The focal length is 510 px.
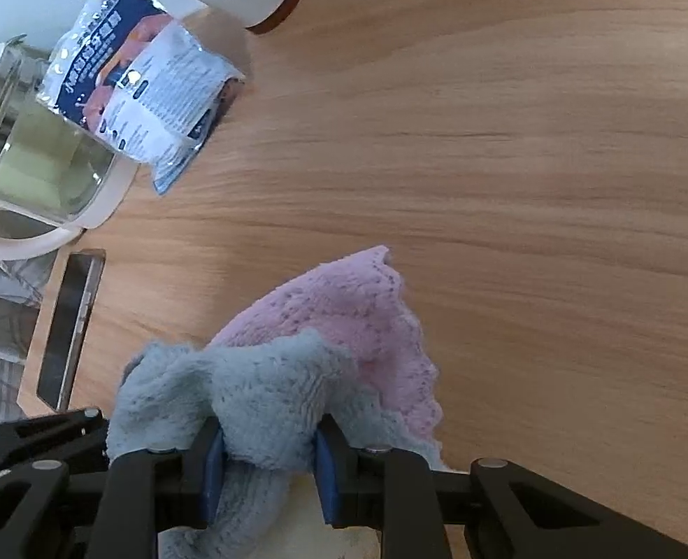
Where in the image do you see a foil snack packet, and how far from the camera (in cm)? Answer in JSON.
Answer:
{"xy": [142, 84], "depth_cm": 35.6}

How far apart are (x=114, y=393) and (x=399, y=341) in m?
0.327

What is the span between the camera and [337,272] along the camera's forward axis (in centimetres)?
13.4

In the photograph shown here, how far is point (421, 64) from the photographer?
0.273 metres

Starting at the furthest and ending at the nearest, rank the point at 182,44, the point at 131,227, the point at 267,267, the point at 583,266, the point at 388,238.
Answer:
the point at 131,227, the point at 182,44, the point at 267,267, the point at 388,238, the point at 583,266

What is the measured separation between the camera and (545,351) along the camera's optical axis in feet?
0.619

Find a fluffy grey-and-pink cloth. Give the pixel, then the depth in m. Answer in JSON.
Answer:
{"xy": [275, 385], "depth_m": 0.113}

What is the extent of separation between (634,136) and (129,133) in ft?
1.162

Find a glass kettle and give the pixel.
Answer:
(22, 154)

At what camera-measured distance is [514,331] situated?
200 millimetres

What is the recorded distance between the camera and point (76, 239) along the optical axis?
52.7 centimetres

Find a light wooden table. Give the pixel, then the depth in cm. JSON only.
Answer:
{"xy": [589, 140], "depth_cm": 19.8}

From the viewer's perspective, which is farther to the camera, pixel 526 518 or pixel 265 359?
pixel 265 359

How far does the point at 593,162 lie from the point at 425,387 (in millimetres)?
128

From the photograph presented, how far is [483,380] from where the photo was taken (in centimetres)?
20.1

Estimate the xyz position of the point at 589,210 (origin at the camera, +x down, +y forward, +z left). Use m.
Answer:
(-0.028, 0.192, -0.100)

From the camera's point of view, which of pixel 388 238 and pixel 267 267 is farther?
pixel 267 267

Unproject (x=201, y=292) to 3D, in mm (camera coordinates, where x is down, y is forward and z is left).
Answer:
(8, 339, 96)

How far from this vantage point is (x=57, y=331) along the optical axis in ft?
1.538

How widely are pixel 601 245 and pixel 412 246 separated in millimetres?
90

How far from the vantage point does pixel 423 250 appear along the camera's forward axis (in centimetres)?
23.9
